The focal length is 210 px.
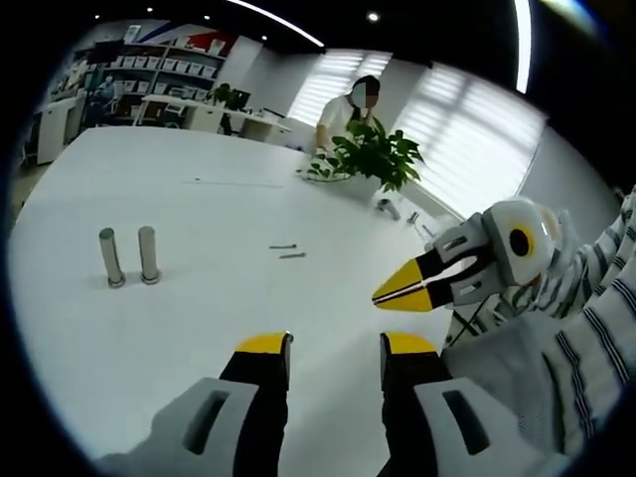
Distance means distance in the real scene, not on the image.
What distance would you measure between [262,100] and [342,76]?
2.326m

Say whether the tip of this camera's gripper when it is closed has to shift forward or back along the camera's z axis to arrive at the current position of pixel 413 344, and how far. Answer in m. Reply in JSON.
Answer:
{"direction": "back", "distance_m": 0.027}

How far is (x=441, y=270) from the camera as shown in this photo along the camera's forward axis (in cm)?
16.4

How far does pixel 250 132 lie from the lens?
10.242ft

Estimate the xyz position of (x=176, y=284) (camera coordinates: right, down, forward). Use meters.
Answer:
(-0.178, 0.048, 0.189)

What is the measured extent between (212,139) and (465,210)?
7.828 feet

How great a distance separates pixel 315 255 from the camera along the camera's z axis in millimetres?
380

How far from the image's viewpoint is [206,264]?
0.238 m

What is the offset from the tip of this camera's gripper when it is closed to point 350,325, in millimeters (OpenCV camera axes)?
(22, 57, 161)

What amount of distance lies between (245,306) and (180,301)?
0.078 m

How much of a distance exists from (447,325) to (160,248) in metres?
0.543

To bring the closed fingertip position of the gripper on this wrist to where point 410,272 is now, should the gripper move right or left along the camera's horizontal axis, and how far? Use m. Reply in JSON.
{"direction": "right", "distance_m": 0.063}

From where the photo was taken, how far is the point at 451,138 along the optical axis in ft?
6.462

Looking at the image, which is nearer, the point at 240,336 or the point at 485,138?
the point at 240,336

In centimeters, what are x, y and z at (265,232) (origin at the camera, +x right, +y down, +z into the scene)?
(-11.9, -1.9, 36.6)

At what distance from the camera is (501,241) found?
13.6 centimetres

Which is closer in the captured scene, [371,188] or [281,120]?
[371,188]

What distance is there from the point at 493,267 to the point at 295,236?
336mm

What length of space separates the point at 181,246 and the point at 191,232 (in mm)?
40

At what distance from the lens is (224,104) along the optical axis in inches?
93.44

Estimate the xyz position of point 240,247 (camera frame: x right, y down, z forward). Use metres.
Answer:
(-0.138, 0.008, 0.299)

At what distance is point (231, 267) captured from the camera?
0.258 metres

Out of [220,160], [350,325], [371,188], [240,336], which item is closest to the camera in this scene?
[240,336]

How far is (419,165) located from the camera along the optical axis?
225.0 cm

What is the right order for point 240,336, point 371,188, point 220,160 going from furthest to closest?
point 371,188 > point 220,160 > point 240,336

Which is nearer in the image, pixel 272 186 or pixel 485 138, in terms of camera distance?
pixel 272 186

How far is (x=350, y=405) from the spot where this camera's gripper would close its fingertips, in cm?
12.7
